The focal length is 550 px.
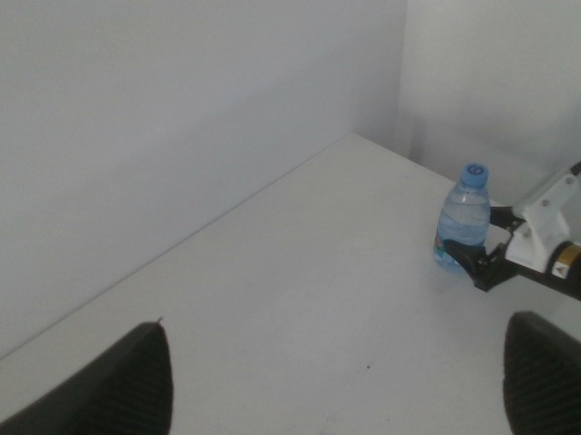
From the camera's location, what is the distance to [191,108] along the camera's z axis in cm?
71.8

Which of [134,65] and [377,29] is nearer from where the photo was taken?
[134,65]

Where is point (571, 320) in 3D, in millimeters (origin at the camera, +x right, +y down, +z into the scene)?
(352, 130, 674)

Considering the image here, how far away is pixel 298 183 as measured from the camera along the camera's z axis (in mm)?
932

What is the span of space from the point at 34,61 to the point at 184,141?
0.753 feet

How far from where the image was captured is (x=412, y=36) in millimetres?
947

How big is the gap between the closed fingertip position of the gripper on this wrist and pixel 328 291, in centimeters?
63.8

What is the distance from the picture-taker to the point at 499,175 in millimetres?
986

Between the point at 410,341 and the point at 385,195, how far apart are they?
28.0cm

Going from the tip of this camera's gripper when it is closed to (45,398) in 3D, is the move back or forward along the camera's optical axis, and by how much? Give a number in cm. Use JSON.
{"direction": "back", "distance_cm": 3.0}

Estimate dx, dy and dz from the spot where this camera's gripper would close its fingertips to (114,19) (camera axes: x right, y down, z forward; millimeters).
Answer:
(-191, -235, 458)

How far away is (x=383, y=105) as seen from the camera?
103.8 centimetres

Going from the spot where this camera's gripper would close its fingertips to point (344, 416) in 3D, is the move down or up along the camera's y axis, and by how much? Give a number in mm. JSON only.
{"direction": "down", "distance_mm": 193}

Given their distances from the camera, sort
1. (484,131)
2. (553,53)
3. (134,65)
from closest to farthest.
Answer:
(134,65)
(553,53)
(484,131)

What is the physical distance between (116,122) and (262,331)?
315 millimetres

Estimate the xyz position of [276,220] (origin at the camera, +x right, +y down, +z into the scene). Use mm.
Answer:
(-22, 5, 869)

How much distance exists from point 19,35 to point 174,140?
0.239 metres

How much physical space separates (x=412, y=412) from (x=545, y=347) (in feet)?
1.808

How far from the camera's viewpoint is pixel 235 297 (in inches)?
30.11

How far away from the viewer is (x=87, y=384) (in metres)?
0.091

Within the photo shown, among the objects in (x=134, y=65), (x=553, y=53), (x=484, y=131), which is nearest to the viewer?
(x=134, y=65)

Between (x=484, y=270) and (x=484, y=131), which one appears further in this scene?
(x=484, y=131)

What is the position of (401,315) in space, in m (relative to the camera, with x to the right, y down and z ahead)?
(0.143, 0.128, 0.704)

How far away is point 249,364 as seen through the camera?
0.684 meters

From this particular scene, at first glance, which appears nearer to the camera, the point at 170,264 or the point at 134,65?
the point at 134,65

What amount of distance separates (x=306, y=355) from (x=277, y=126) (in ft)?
1.194

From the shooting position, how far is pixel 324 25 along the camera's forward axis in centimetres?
81.9
